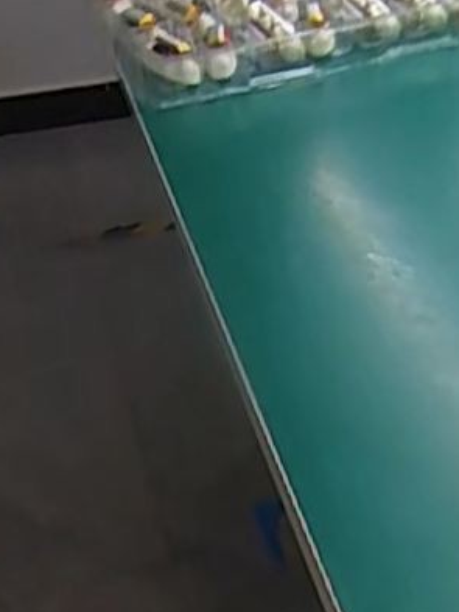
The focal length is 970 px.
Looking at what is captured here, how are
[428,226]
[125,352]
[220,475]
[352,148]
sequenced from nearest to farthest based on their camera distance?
[428,226], [352,148], [220,475], [125,352]

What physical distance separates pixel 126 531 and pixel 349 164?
745mm

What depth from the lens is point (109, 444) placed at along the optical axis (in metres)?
1.296

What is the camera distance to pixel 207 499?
1.213 metres

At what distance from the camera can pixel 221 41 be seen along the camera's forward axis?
0.731 meters

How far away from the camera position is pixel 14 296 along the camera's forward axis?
1621 mm

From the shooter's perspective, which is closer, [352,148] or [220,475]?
[352,148]

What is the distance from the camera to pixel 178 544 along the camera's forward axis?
1.214m

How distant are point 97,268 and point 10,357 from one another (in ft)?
0.701

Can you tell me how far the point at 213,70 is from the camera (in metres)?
0.720

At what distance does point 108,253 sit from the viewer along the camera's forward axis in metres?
1.657

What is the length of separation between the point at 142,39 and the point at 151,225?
3.195 ft

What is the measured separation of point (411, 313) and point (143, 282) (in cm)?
111.8

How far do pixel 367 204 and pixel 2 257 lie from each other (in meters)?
1.150

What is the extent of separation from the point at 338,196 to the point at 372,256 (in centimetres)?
6.6

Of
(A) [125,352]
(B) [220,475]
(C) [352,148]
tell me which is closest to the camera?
(C) [352,148]

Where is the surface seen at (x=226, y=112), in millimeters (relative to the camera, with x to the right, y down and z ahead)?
(-2, -141, 709)

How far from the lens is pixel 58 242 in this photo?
1659 mm

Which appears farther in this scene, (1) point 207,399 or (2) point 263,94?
(1) point 207,399

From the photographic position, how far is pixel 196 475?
1231 mm

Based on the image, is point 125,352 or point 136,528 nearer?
point 136,528

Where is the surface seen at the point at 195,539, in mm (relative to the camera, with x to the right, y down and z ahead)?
(-42, 289, 1206)

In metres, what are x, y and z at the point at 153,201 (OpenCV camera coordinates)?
(-0.136, -0.186, 1.731)
